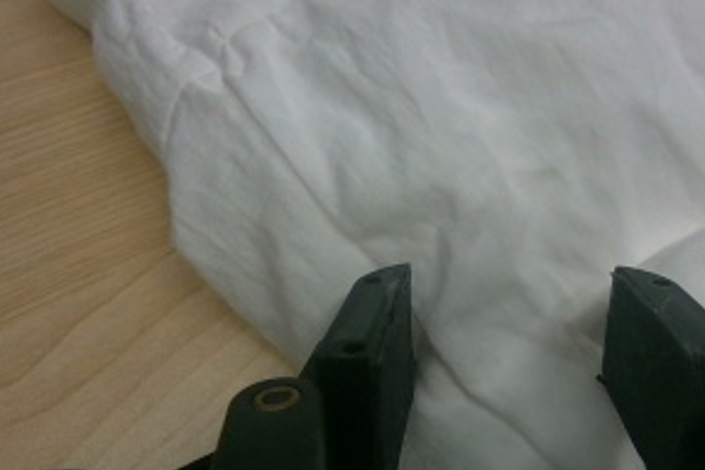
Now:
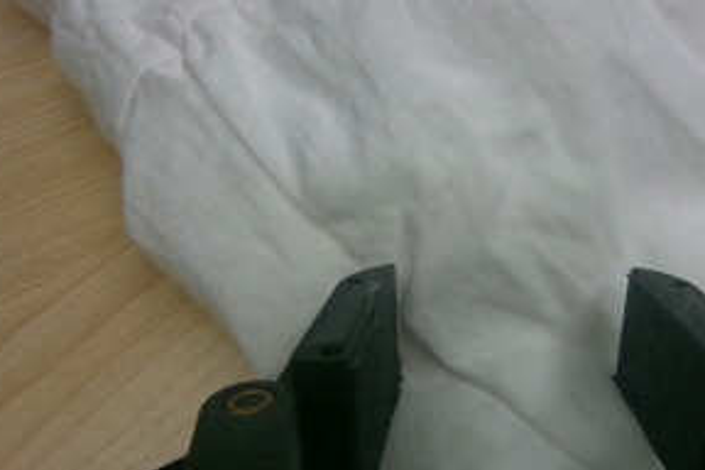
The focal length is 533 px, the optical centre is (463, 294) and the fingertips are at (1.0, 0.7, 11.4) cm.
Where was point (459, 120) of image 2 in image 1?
[490, 153]
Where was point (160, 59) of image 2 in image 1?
[200, 74]
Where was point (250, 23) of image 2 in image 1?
[287, 36]
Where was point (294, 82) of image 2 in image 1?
[334, 97]
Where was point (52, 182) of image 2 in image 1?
[100, 182]
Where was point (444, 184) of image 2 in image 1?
[480, 208]
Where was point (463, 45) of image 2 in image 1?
[500, 80]
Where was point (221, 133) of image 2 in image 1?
[262, 147]
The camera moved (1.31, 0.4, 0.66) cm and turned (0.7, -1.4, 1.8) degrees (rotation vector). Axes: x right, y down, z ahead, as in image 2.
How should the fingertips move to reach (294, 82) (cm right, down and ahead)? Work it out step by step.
Match in image 1: (334, 97)
Lens distortion: small
With the camera's turn undone = (334, 97) rotated by (-0.7, 1.4, -1.8) degrees = (342, 109)
Disparity in x = 342 − 294 = 48 px
Pixels from centre = 342 − 463 = -121 px
Depth = (focal length × move right − pixels from centre × move ahead) ÷ disparity = (533 × 1.31 − (-121) × 0.66) ÷ 48 = (698.23 − (-79.86)) ÷ 48 = 778.09 ÷ 48 = 16.2 cm
Right of the camera = (x − centre x) × depth ÷ focal length = (294 − 463) × 16.2 ÷ 533 = -5.1 cm
Down from the camera = (y − centre y) × depth ÷ focal length = (82 − 294) × 16.2 ÷ 533 = -6.4 cm
Offset = (right, down, depth) − fingertips = (-5.1, -6.4, 16.2) − (1.0, 0.7, 11.4) = (-6.1, -7.1, 4.8) cm
Between the fingers? no
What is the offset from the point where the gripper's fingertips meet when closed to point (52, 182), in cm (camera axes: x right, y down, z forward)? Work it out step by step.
Match in image 1: (100, 182)
Lens distortion: small
With the camera's turn undone = (100, 182) rotated by (-0.7, 1.4, -1.8) degrees = (116, 202)
Disparity in x = 116 − 52 = 64 px
Pixels from centre = 116 − 463 = -347 px
Depth = (focal length × move right − pixels from centre × move ahead) ÷ disparity = (533 × 1.31 − (-347) × 0.66) ÷ 64 = (698.23 − (-229.02)) ÷ 64 = 927.25 ÷ 64 = 14.5 cm
Right of the camera = (x − centre x) × depth ÷ focal length = (52 − 463) × 14.5 ÷ 533 = -11.2 cm
Down from the camera = (y − centre y) × depth ÷ focal length = (182 − 294) × 14.5 ÷ 533 = -3.0 cm
Offset = (right, down, depth) − fingertips = (-11.2, -3.0, 14.5) − (1.0, 0.7, 11.4) = (-12.2, -3.7, 3.1) cm
Between the fingers? no
